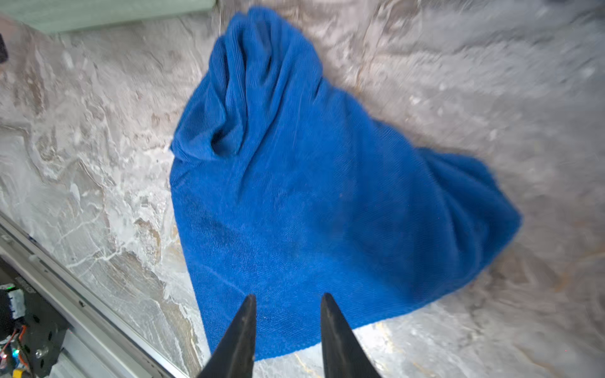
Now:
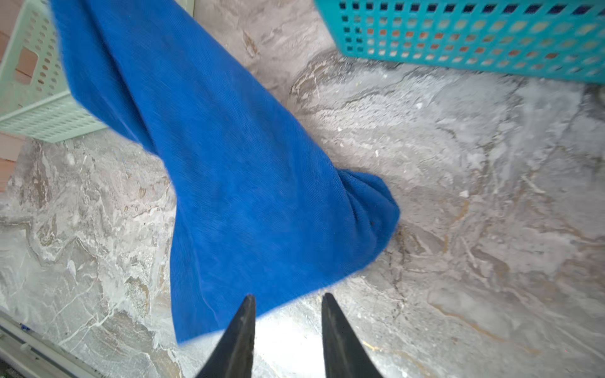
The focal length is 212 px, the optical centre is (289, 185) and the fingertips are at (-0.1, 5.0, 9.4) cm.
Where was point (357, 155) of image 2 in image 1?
[461, 131]
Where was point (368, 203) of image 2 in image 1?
[471, 203]
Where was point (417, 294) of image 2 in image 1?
[500, 329]
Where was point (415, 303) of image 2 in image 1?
[494, 338]
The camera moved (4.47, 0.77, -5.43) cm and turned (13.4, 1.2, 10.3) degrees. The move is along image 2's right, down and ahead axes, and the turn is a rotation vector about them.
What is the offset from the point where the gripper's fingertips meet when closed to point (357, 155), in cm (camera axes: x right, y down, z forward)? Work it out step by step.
In image 1: (461, 131)
Lens distortion: small
Without the rotation = (461, 131) rotated by (-13.4, -1.2, -10.3) degrees = (439, 155)
Shift in x = 439 - 357 = 82 px
Pixels from centre = 439 - 289 = 150 px
Depth = (focal length * move right - pixels from centre * move ahead) / shift = (212 * 4.47 - 150 * (-5.43)) / 82 = (947.64 - (-814.5)) / 82 = 1762.14 / 82 = 21.5 cm
Right of the camera = (x - centre x) * depth / focal length = (357 - 289) * 21.5 / 212 = 6.9 cm
Down from the camera = (y - centre y) * depth / focal length = (155 - 185) * 21.5 / 212 = -3.0 cm
From the fingertips = (right, down, depth) - fingertips = (6.9, -3.0, 21.5) - (-0.1, 5.0, 9.4) = (7.0, -8.0, 12.1) cm
Would the fingertips close on that exact spot? no
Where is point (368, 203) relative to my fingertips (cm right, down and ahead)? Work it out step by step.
In image 1: (471, 203)
Lens distortion: small
Without the rotation = (471, 203) rotated by (-13.4, -1.2, -10.3) degrees = (473, 220)
Shift in x = 473 - 368 = 105 px
Pixels from centre = 473 - 289 = 184 px
Depth = (focal length * move right - pixels from centre * move ahead) / shift = (212 * 4.47 - 184 * (-5.43)) / 105 = (947.64 - (-999.12)) / 105 = 1946.76 / 105 = 18.5 cm
Right of the camera = (x - centre x) * depth / focal length = (368 - 289) * 18.5 / 212 = 6.9 cm
Down from the camera = (y - centre y) * depth / focal length = (203 - 185) * 18.5 / 212 = 1.6 cm
From the fingertips = (right, down, depth) - fingertips = (6.9, 1.6, 18.5) - (-0.1, 5.0, 9.4) = (7.0, -3.4, 9.1) cm
Would the fingertips close on that exact spot? no
